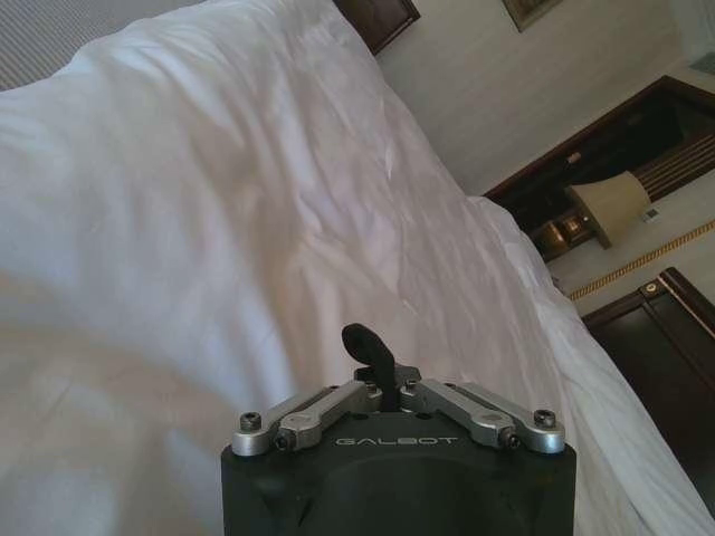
farther from viewpoint the duvet at [223, 223] vs point [639, 367] ... point [639, 367]
point [91, 380] distance from viewpoint ... 15.4 cm
depth offset point [383, 121] relative to point [53, 515] ... 71.8 cm
